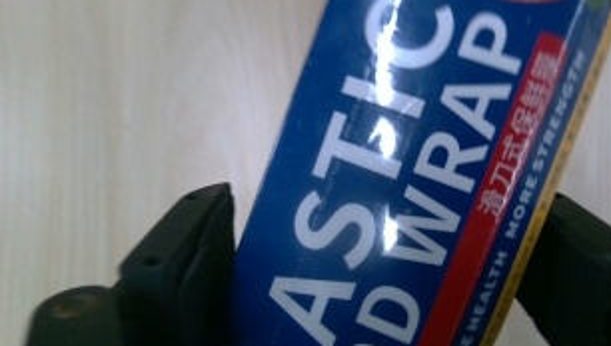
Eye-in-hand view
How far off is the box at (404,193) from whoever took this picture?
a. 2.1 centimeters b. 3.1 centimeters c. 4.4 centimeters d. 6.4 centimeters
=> d
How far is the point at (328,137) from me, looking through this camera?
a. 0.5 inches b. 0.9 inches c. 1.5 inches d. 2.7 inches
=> d
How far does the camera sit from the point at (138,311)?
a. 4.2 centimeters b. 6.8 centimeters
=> b
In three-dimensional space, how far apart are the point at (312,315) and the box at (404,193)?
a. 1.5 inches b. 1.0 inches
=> b
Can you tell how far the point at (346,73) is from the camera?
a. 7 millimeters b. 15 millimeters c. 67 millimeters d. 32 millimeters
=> c
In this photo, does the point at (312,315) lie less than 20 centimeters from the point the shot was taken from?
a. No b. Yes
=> b
